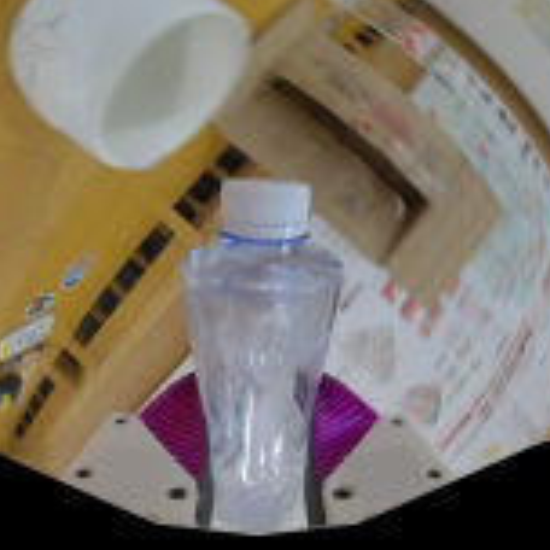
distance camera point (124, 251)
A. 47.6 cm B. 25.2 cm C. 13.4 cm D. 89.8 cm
A.
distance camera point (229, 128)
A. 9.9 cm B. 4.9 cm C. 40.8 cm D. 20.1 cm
C.
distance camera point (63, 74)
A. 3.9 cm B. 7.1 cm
B.
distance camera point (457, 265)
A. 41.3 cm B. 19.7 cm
A.
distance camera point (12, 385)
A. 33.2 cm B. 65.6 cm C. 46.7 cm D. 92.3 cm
A.
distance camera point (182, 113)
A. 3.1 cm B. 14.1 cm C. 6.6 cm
B.
